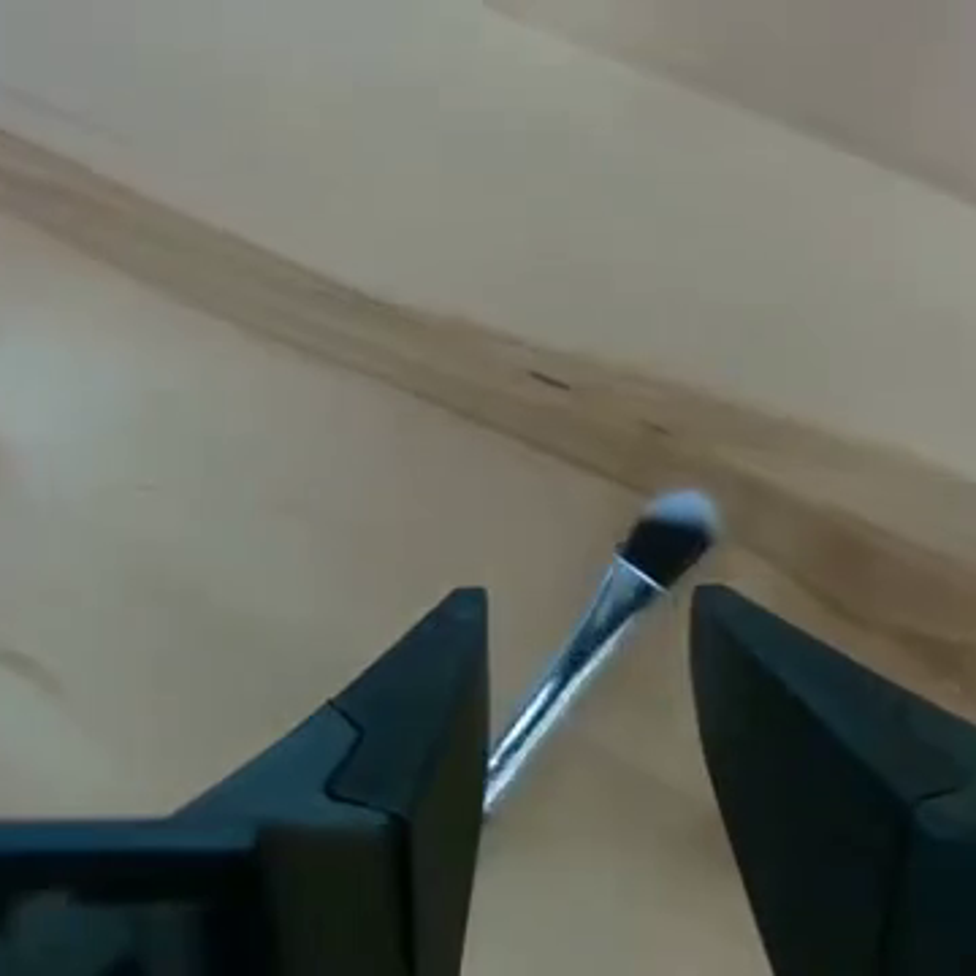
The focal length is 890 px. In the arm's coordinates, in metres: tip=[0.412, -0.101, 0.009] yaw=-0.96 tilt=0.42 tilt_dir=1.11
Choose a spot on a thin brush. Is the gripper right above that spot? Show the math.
Thin brush: at (614, 611)
Going straight down, the gripper lands at: (617, 613)
Error right in the image: about -0.001 m
Error up in the image: about 0.001 m
Image right, in the arm's axes = (cos(yaw), sin(yaw)) = (cos(-0.96), sin(-0.96)) = (0.574, -0.819)
Image up, in the arm's axes = (-sin(yaw), cos(yaw)) = (0.819, 0.574)
Move = error right * image right + error up * image up = -0.001 * (0.574, -0.819) + 0.001 * (0.819, 0.574) = (0.000, 0.001) m
Target = tip + move = (0.412, -0.101) + (0.000, 0.001) = (0.412, -0.100) m
Length of the move = sqrt(0.000^2 + 0.001^2) = 0.001 m
Lined up (within 0.02 m)? 0.001 < 0.02, so yes
